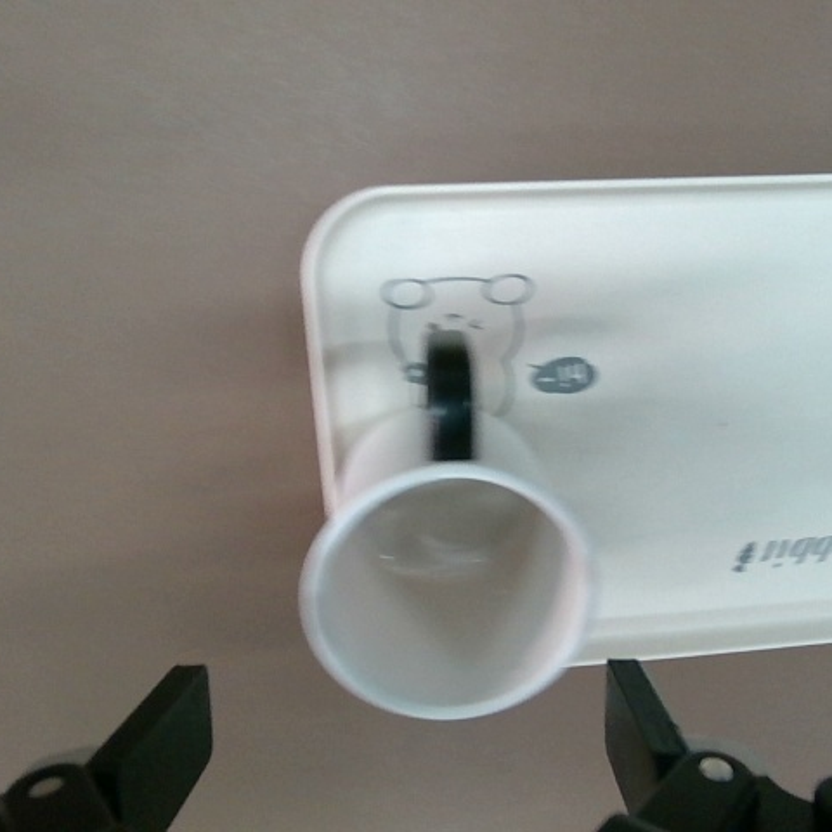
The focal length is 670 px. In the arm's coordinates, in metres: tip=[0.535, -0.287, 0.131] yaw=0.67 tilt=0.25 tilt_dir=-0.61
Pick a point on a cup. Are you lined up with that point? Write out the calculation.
Cup: at (446, 593)
Spot straight below the gripper: (406, 464)
Error right in the picture ≈ 0.015 m
Error up in the picture ≈ -0.057 m
Picture right, in the arm's axes = (cos(yaw), sin(yaw)) = (cos(0.67), sin(0.67)) = (0.784, 0.621)
Picture up, in the arm's axes = (-sin(yaw), cos(yaw)) = (-0.621, 0.784)
Move = error right * picture right + error up * picture up = 0.015 * (0.784, 0.621) + (-0.057) * (-0.621, 0.784) = (0.047, -0.035) m
Goal = tip + move = (0.535, -0.287) + (0.047, -0.035) = (0.582, -0.322) m
Length of the move = sqrt(0.047^2 + (-0.035)^2) = 0.059 m
Lined up (within 0.02 m)? 0.059 >= 0.02, so no
